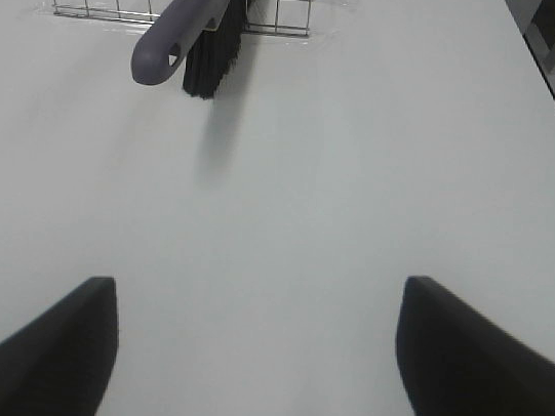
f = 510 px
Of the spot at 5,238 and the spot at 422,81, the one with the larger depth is the spot at 422,81.
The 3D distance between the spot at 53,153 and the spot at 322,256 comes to 9.9 in.
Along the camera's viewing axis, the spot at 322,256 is 15.7 in out.
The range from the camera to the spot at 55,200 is 16.3 in.
